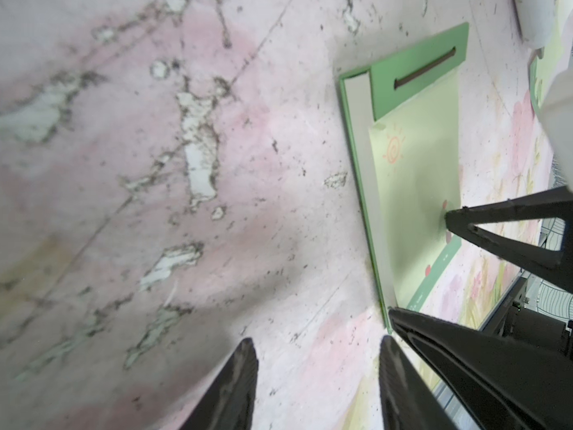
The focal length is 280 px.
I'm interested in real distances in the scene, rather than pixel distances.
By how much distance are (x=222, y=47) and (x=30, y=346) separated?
8.5 cm

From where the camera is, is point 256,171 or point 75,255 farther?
point 256,171

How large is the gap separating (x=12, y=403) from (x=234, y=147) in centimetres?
7.8

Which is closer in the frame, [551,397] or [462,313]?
[551,397]

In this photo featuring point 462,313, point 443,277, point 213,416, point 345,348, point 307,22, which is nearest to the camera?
point 213,416

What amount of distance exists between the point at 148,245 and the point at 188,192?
0.02 metres

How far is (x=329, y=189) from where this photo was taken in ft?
0.39

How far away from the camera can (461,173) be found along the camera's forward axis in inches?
8.04

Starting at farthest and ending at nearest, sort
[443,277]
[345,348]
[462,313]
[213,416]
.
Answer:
1. [462,313]
2. [443,277]
3. [345,348]
4. [213,416]

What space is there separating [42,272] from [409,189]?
0.490 feet

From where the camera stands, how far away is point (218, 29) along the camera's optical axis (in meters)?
0.08

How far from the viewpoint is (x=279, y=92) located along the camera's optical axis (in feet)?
0.31

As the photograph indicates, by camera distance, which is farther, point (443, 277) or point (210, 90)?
point (443, 277)

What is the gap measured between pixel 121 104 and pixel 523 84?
1.234 ft

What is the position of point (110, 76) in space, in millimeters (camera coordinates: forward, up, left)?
(69, 31, 41)

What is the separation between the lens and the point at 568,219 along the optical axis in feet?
0.42

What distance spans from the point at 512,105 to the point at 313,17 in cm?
27.7

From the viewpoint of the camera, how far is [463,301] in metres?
0.26

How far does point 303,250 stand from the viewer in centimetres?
11.8

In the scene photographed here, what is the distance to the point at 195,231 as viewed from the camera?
0.09m

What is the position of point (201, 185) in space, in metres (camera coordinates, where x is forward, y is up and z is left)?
(0.087, 0.009, 0.025)

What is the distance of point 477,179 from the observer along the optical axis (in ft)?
0.75

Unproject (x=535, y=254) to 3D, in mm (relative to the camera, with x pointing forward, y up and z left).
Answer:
(154, -23, -153)
